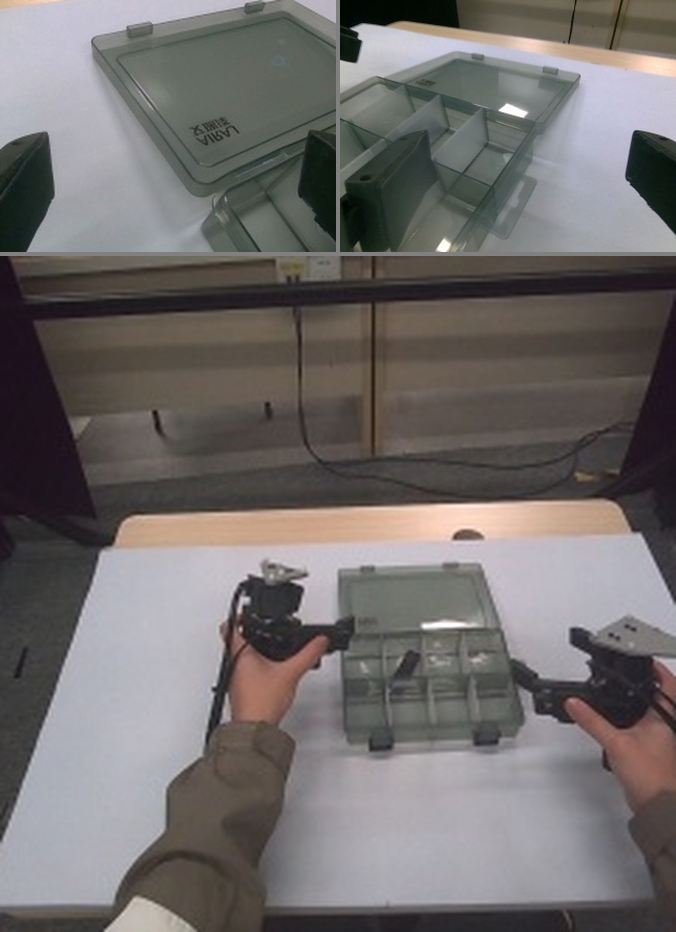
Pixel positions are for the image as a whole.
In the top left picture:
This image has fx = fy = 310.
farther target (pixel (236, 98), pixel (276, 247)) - Pixel (236, 98).
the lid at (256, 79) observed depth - 23.6 cm.
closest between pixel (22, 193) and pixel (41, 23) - Pixel (22, 193).
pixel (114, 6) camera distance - 25.6 cm.
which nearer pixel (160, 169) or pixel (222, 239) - Pixel (222, 239).
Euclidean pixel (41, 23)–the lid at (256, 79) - 16.9 cm.
